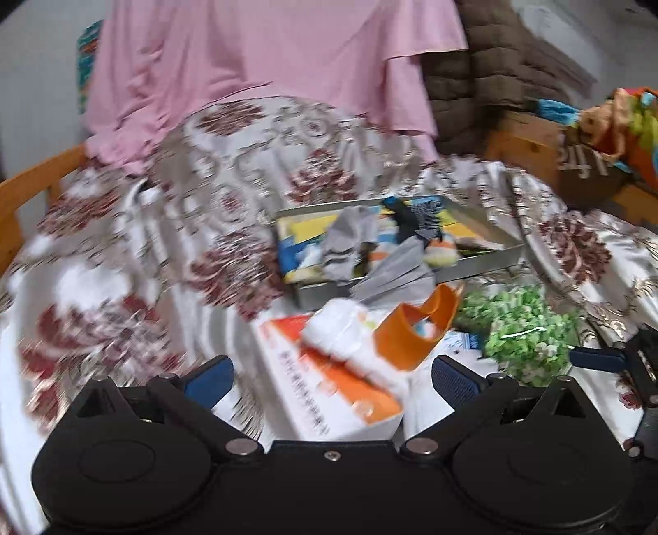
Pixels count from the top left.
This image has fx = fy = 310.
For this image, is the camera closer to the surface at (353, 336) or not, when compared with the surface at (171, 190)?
Yes

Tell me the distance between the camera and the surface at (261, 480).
5.0 centimetres

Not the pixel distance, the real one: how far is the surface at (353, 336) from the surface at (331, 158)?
48.9 centimetres

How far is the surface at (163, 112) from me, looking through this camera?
73.4 centimetres

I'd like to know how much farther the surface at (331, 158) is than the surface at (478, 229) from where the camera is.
10.3 centimetres

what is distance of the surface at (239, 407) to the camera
22.0 centimetres

